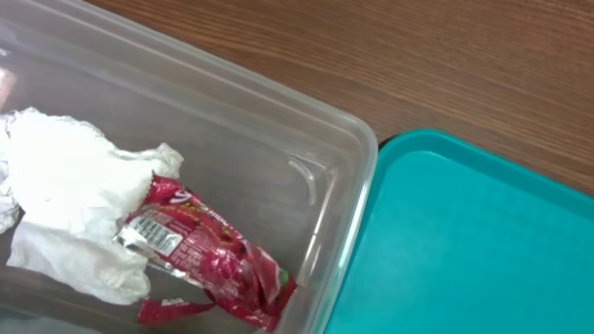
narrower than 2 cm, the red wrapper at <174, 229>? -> No
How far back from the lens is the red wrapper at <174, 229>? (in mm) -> 250 mm or so.
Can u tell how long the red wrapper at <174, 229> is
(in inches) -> I'd put the red wrapper at <174, 229> at 4.8 in.
